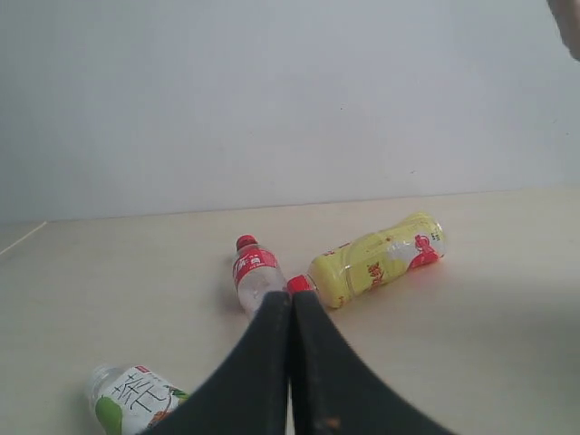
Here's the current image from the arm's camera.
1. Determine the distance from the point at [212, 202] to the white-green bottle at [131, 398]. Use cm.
The distance is about 50.1 cm.
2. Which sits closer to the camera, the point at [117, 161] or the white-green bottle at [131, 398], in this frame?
The white-green bottle at [131, 398] sits closer.
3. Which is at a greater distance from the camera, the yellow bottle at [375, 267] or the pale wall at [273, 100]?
I'd go with the pale wall.
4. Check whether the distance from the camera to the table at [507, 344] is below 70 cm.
Yes.
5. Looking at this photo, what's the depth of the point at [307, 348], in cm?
The depth is 8.7 cm.
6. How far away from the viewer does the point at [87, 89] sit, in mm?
832 mm from the camera.
